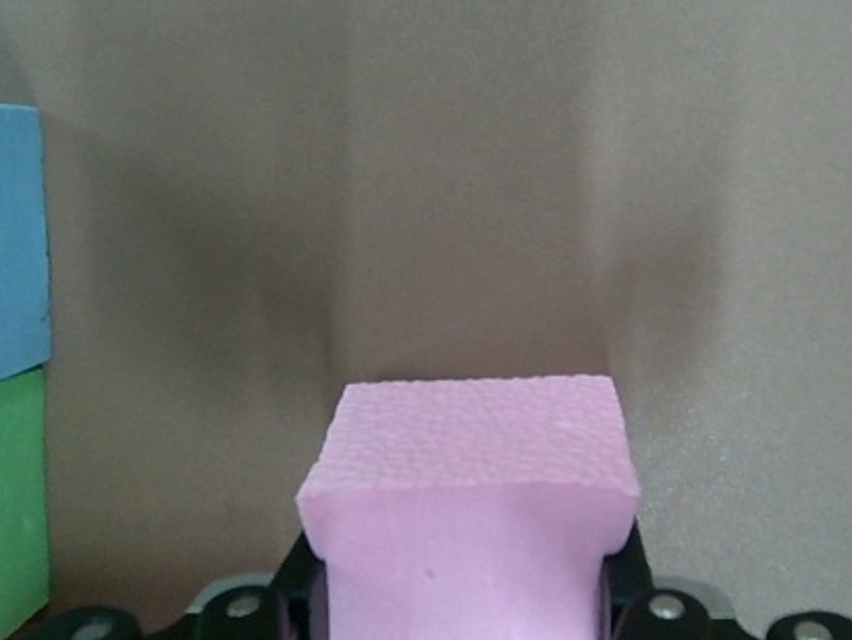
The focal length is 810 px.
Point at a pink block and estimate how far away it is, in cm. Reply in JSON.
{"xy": [466, 505], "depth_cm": 13.1}
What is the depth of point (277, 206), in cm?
18.3
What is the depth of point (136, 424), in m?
0.193
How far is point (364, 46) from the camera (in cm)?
17.6
